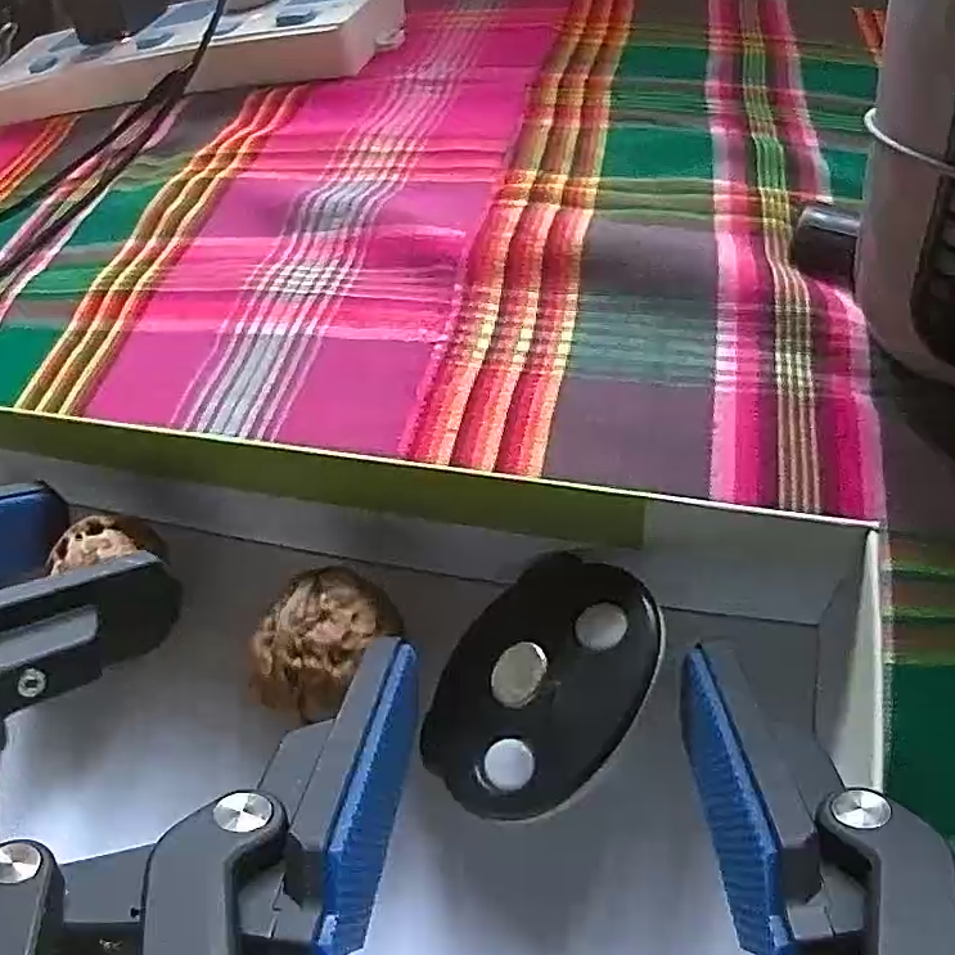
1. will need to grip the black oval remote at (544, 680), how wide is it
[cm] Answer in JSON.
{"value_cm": 4.6}
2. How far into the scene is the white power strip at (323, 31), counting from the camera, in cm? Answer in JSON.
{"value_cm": 28.9}
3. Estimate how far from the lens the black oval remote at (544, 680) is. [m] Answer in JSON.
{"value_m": 0.115}
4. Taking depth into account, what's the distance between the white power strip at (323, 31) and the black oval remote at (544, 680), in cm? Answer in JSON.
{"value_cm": 29.1}
